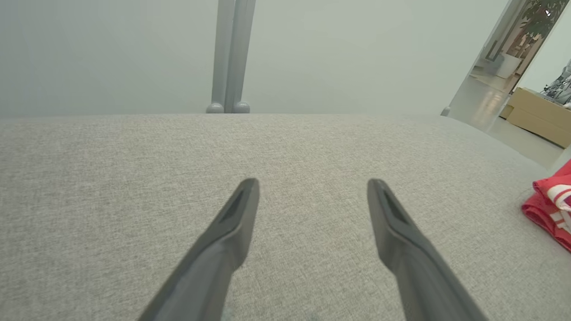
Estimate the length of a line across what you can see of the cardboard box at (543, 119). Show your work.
Real size ≈ 27.9 cm
Edges: (537, 134), (552, 102)
Apparent size = √((552 − 537)² + (134 − 102)²) = 35 px
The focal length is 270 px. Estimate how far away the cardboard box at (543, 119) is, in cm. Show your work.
Distance = focal length × real size / apparent size = 270 × 27.9 / 35 = 215.2 cm
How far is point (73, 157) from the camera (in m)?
0.197
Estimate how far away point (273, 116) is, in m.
0.365
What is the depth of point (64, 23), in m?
0.403
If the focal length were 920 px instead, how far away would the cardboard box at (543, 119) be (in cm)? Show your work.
Distance = focal length × real size / apparent size = 920 × 27.9 / 35 = 733.4 cm
